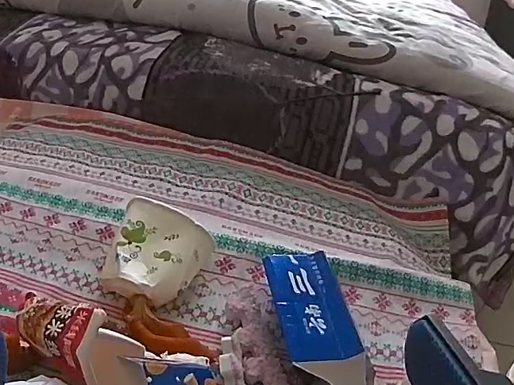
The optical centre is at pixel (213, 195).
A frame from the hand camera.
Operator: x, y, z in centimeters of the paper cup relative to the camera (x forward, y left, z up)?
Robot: (38.8, 3.6, -5.0)
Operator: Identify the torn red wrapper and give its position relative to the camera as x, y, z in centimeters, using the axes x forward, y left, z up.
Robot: (27.6, 8.9, -8.5)
